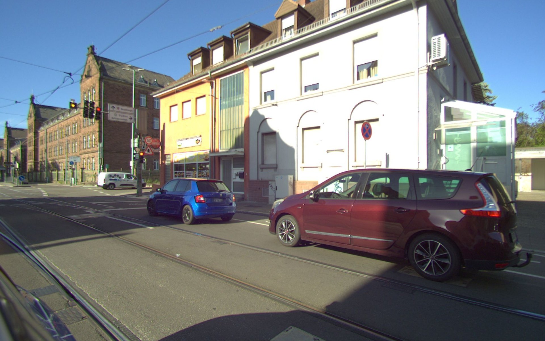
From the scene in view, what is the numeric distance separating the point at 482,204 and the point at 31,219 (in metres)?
11.6

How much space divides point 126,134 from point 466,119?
5060 centimetres

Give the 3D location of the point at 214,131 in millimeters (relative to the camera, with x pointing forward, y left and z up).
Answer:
(17362, 3308, 2232)

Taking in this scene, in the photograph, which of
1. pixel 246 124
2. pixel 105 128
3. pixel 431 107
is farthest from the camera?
pixel 105 128

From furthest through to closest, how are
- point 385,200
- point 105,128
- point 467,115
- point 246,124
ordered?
point 105,128 > point 246,124 > point 467,115 > point 385,200

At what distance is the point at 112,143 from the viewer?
157 feet

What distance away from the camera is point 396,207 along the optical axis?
433 centimetres

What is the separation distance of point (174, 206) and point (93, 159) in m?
46.3

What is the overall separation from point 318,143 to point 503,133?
6710mm

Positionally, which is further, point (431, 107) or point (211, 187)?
point (431, 107)

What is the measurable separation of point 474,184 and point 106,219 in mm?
9500

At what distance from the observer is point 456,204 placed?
12.7ft

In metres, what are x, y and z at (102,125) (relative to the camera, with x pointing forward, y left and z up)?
(46.68, 27.27, 7.08)

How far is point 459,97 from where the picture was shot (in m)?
11.0

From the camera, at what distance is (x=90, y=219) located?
9.17 m

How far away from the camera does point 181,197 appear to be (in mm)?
8782

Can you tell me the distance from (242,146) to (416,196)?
486 inches

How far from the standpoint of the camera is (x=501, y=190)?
375cm

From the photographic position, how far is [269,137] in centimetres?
1490

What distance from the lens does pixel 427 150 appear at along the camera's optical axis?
9705mm

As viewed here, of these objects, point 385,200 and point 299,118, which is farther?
point 299,118

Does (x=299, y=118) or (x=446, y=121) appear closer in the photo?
(x=446, y=121)

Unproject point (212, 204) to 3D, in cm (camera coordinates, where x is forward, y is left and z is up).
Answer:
(856, 168, -102)
